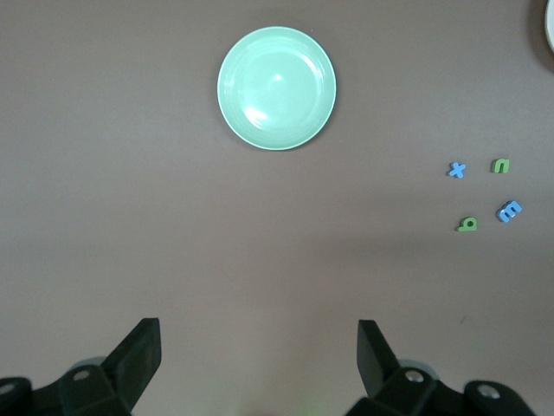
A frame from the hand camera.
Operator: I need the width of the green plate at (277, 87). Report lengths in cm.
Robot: 20.1 centimetres
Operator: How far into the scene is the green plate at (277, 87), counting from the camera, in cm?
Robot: 58.1 centimetres
